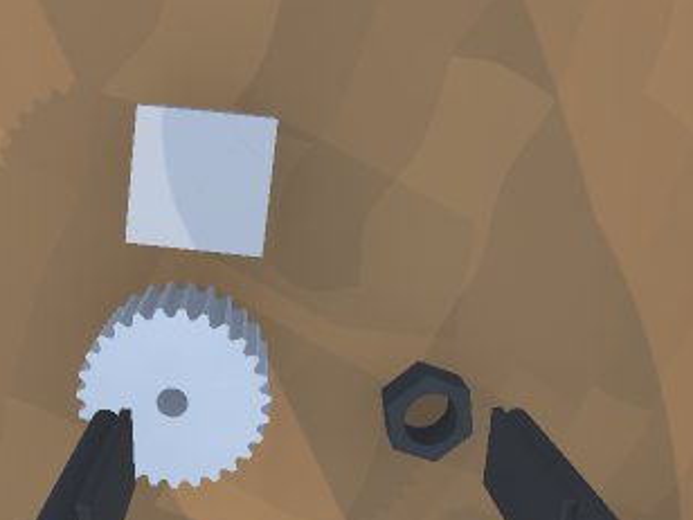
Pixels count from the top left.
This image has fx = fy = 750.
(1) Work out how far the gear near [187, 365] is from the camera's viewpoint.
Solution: 146 millimeters
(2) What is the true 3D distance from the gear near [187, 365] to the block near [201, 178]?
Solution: 38 millimeters
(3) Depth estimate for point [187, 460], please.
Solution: 150 millimeters
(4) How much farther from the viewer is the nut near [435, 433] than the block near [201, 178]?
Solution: 40 millimeters
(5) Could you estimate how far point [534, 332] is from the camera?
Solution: 178 millimeters
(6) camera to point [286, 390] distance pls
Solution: 173 millimeters
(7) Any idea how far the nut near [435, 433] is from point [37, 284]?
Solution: 100 millimeters
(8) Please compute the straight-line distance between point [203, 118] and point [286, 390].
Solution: 70 millimeters
